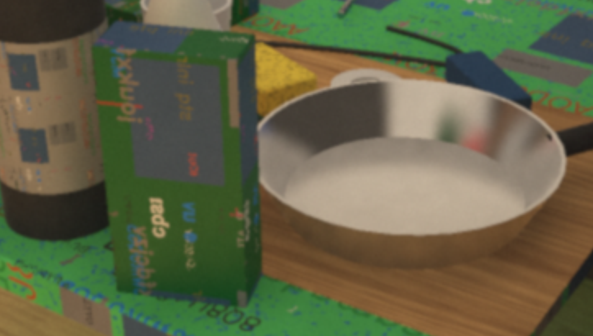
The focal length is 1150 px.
By my estimate, the pan located at column 428, row 166 is 93 cm from the camera.
The box located at column 181, row 161 lies at roughly 73 cm from the camera.
In camera coordinates, the spot at column 185, row 40 has a depth of 71 cm.
The camera is separated from the spot at column 408, row 310 by 77 cm.
From the lens, the spot at column 316, row 10 is about 123 cm away.
Of the spot at column 461, row 41 and the spot at column 413, row 213, the one in front from the camera's view is the spot at column 413, row 213.
The bottle located at column 36, row 20 is at a depth of 76 cm.
